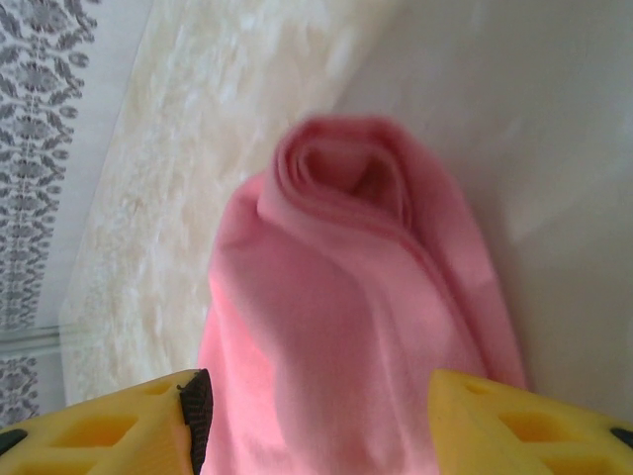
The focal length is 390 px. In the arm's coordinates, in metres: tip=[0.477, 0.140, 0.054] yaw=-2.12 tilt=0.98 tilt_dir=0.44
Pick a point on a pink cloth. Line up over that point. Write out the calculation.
Pink cloth: at (354, 286)
Spot straight below the gripper: (393, 367)
Gap right in the image ~ -0.013 m
Gap up in the image ~ 0.023 m
Image right, in the arm's axes = (cos(yaw), sin(yaw)) = (cos(-2.12), sin(-2.12)) = (-0.522, -0.853)
Image up, in the arm's axes = (-sin(yaw), cos(yaw)) = (0.853, -0.522)
Move = gap right * image right + gap up * image up = -0.013 * (-0.522, -0.853) + 0.023 * (0.853, -0.522) = (0.026, -0.001) m
New position = tip + move = (0.477, 0.140) + (0.026, -0.001) = (0.503, 0.139) m
Length of the move = sqrt(0.026**2 + (-0.001)**2) = 0.026 m
Lined up already (within 0.02 m)? 0.026 >= 0.02, so no
